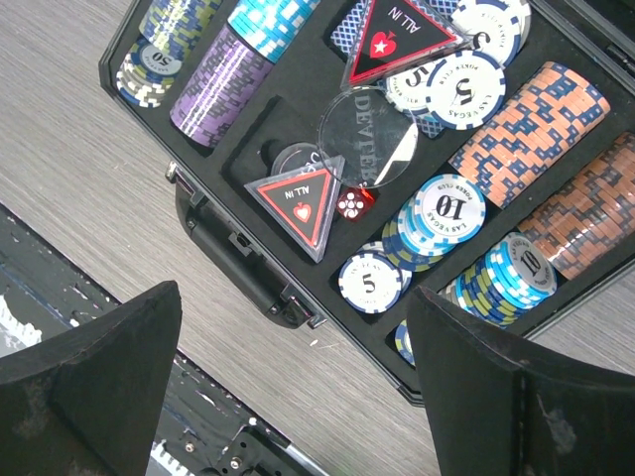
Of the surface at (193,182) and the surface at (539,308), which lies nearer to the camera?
The surface at (539,308).
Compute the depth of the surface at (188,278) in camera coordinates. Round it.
Approximately 38cm.
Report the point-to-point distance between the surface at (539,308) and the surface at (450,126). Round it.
Approximately 11cm.
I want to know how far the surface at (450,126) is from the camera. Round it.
Approximately 24cm.
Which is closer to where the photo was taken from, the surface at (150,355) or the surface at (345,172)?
The surface at (150,355).
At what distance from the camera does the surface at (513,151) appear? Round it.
Approximately 22cm.
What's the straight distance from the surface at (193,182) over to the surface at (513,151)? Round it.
Approximately 20cm.
